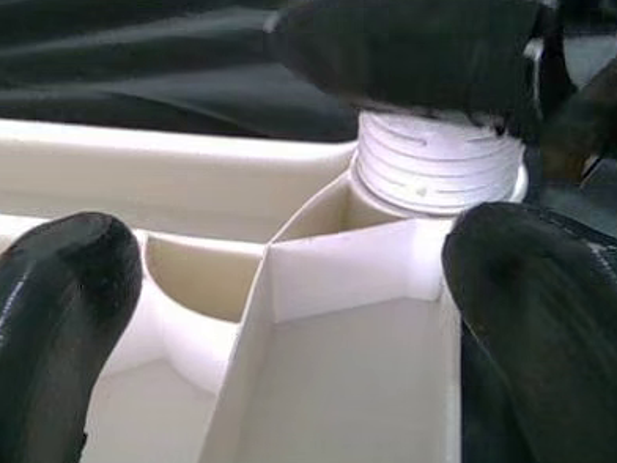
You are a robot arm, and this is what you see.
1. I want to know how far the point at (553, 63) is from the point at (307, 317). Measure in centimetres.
Estimated: 9.3 centimetres.
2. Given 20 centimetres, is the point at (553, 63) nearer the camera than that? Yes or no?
Yes
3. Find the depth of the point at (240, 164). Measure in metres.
0.206 metres from the camera.
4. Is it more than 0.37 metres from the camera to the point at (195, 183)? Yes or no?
No
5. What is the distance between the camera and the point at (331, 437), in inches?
6.3 inches, roughly.
